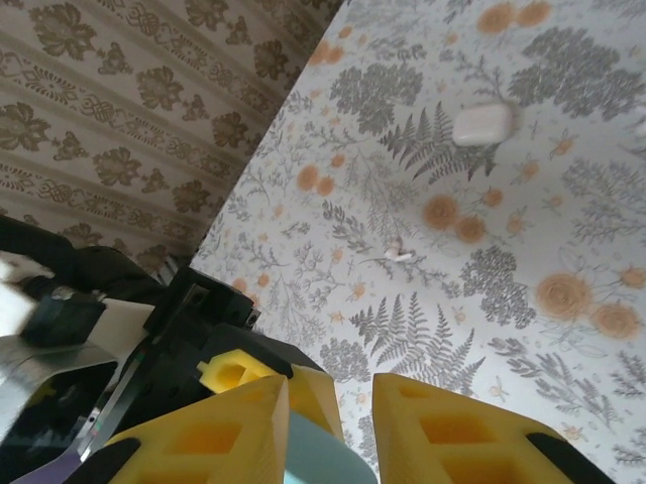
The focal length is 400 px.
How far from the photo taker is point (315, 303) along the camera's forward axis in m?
0.510

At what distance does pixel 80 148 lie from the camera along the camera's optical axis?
0.579m

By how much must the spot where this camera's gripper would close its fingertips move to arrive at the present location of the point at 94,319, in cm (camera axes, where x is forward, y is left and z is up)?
(4.8, 8.5, 0.8)

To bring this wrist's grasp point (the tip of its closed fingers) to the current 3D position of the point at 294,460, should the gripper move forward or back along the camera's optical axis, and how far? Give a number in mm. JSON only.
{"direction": "forward", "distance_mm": 18}

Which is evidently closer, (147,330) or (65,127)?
(147,330)

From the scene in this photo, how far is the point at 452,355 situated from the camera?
0.389 m

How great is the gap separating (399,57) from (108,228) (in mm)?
534

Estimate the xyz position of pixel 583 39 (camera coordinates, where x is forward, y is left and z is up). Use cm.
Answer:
(38.9, -25.8, 20.2)

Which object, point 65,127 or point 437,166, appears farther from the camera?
point 65,127

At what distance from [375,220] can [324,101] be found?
228mm

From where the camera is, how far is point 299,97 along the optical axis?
637 mm

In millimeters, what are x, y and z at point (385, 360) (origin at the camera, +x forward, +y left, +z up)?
(431, -65, -130)

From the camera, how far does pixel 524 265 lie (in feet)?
1.214

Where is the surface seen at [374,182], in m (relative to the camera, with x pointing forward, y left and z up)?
(0.502, -0.062, 0.076)

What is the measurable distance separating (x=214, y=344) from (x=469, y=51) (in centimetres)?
45.9

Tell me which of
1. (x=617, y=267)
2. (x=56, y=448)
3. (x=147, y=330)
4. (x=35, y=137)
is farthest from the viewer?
(x=35, y=137)

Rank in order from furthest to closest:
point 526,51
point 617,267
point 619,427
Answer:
point 526,51, point 617,267, point 619,427

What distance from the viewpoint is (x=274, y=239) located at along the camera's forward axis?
58.7 cm

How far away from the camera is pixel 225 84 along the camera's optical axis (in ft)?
2.170

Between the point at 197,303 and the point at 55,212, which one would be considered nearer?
the point at 197,303

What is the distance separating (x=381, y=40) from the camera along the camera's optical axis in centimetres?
55.8

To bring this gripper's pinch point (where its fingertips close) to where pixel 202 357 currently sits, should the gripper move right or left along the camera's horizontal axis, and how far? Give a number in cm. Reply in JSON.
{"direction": "left", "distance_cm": 5.2}

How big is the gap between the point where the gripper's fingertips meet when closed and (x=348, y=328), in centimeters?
38.4

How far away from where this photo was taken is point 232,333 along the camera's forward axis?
0.537 ft

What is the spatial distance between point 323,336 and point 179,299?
32.7 cm

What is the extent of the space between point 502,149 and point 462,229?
0.305ft

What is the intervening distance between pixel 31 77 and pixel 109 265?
0.443 meters
